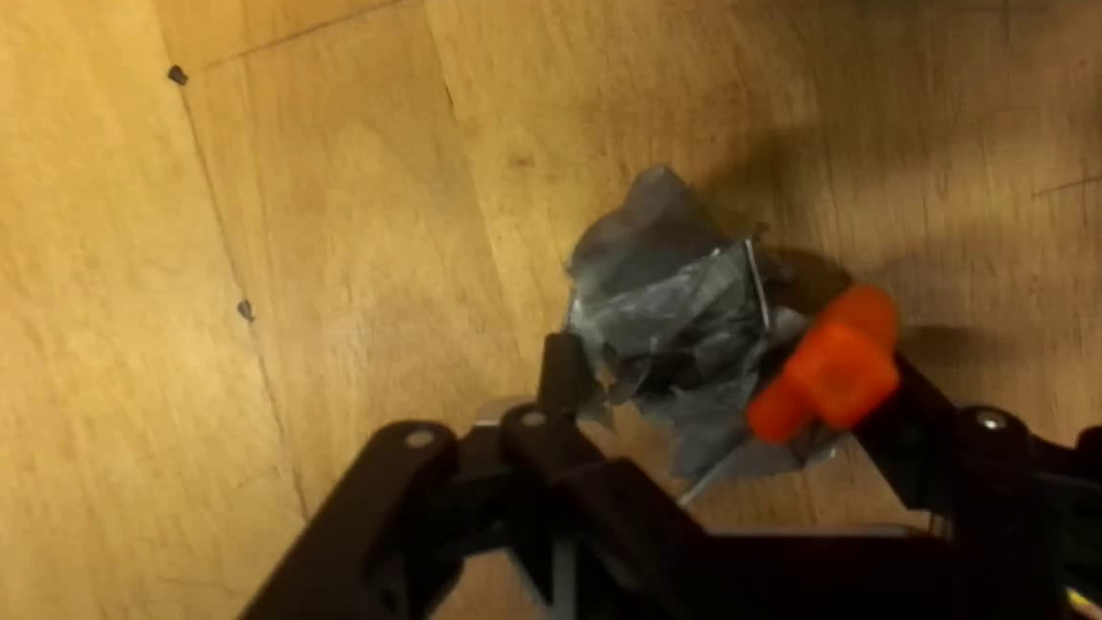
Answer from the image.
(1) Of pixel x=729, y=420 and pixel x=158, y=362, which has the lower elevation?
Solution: pixel x=158, y=362
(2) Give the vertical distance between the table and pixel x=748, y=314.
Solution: 2.7 cm
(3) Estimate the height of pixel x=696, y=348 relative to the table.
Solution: 2.7 cm
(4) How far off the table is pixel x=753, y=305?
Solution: 2.7 cm
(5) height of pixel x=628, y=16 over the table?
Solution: 0.0 cm
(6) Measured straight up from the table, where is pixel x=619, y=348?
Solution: 2.8 cm
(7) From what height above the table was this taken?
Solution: 17.7 cm
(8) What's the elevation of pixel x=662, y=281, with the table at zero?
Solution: 2.9 cm
